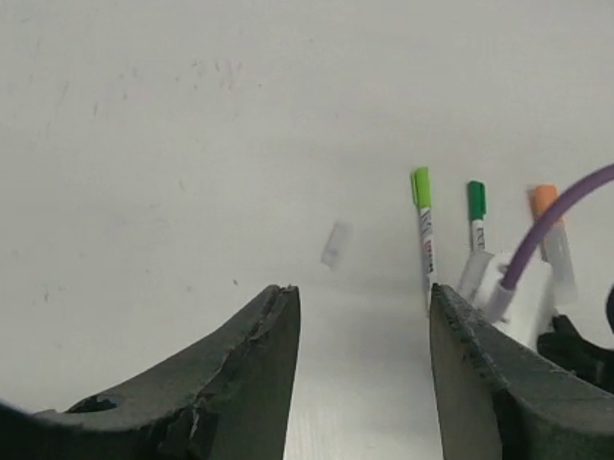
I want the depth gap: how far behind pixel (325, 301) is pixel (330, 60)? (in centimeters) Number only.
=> 9.0
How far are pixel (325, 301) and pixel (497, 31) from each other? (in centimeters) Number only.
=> 38.1
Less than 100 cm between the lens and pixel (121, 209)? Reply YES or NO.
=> YES
